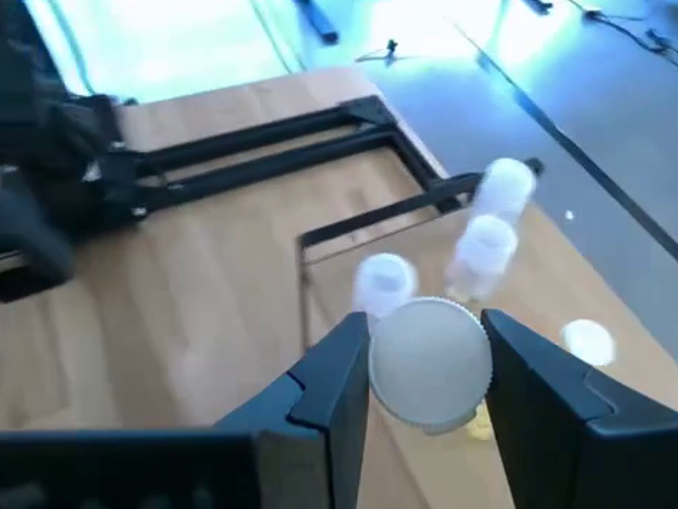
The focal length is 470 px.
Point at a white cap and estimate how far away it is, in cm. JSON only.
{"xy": [430, 363], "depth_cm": 9.4}
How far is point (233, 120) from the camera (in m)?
0.60
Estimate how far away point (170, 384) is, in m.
0.40
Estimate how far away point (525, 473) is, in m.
0.08
